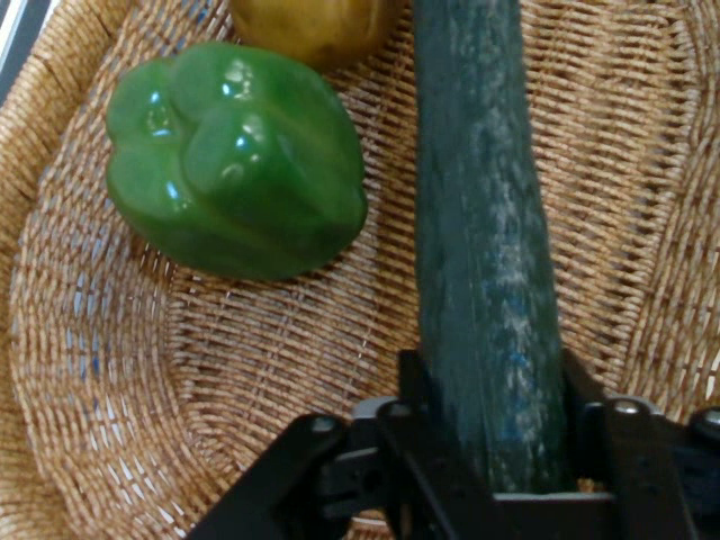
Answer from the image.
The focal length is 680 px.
the cucumber @ (486, 246) to the yellow-orange fruit @ (307, 25) dist = 0.134 m
the yellow-orange fruit depth value = 0.249 m
the green bell pepper camera distance = 0.194 m
